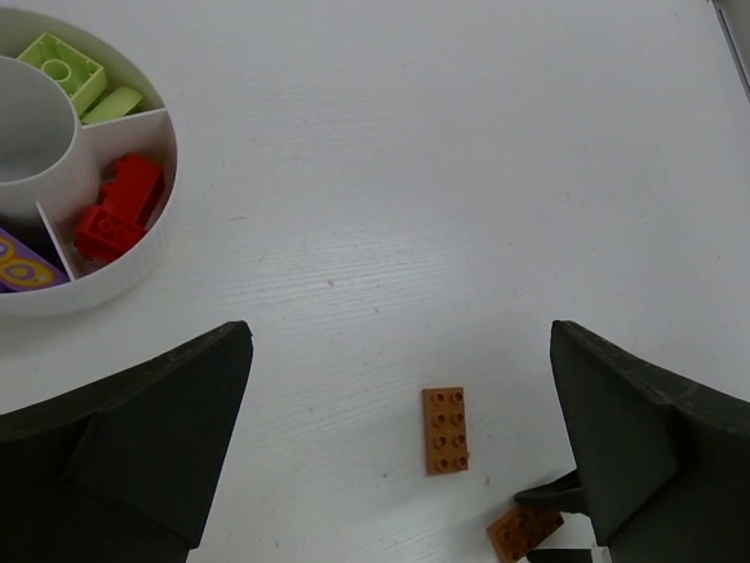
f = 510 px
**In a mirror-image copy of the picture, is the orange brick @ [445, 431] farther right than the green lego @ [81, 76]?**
no

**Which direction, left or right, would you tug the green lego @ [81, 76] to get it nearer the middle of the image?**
right

